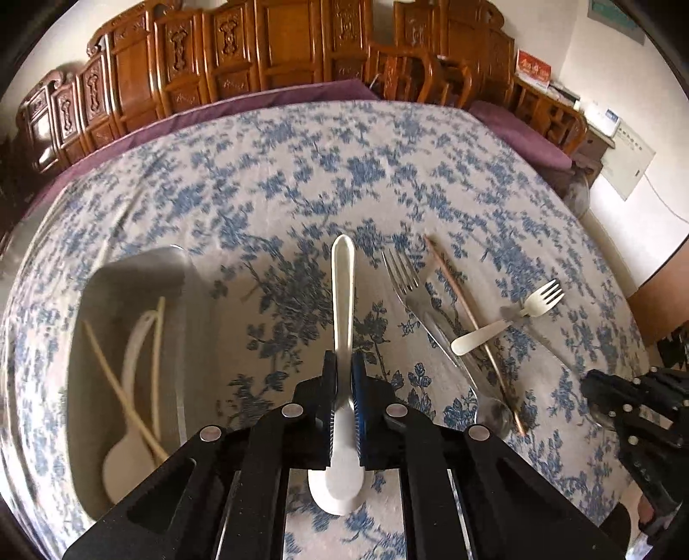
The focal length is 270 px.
Q1. Relative to the camera, is the spot at pixel <321, 254> farther off than the spot at pixel <222, 346>?
A1. Yes.

Q2. From the camera's point of view, is the spot at pixel <498, 257> or the spot at pixel <342, 484> farther away? Tell me briefly.
A2. The spot at pixel <498, 257> sits farther back.

Q3. Tell me the distance between the spot at pixel <321, 254> and the spot at pixel <388, 194>. In mm, please. Tell me briefly.
A3. Looks like 117mm.

Q4. Report the depth value at the spot at pixel <388, 194>. In mm, please. Tell me briefly.
A4. Around 287mm.

